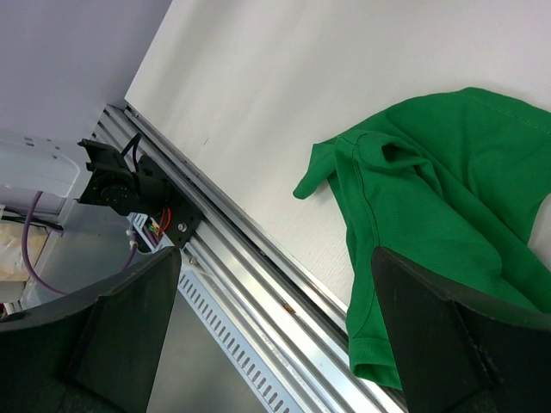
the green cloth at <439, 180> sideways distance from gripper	right 15.6 cm
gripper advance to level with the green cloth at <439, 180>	14.7 cm
